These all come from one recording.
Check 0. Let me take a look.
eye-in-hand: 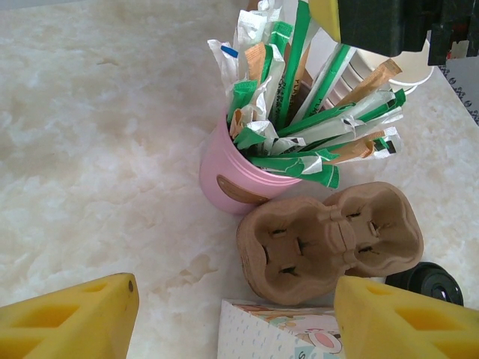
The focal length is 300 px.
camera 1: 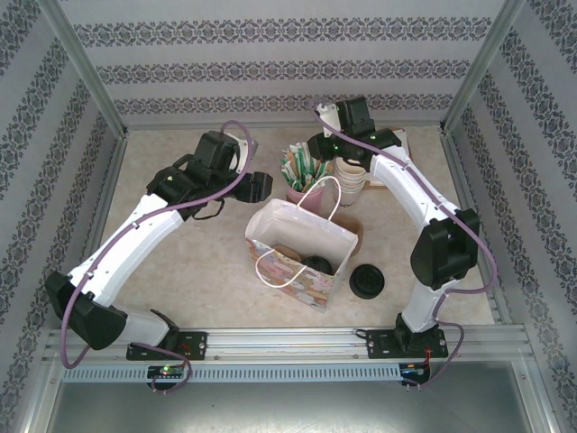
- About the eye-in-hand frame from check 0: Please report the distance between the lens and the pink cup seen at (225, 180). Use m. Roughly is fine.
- Approx. 0.30 m
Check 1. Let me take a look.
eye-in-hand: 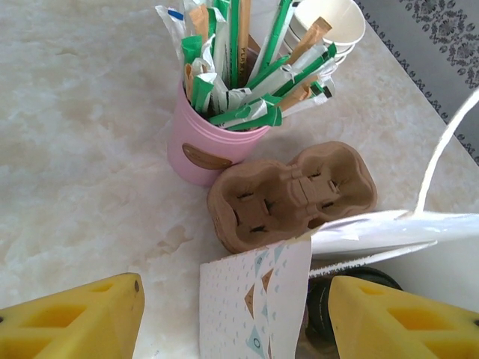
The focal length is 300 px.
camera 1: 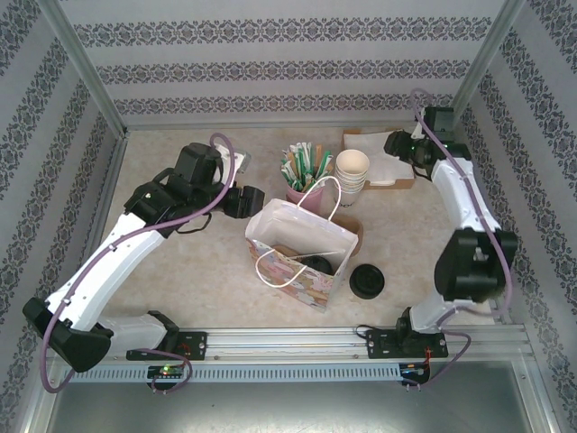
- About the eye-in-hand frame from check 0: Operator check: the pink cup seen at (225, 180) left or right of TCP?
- Left
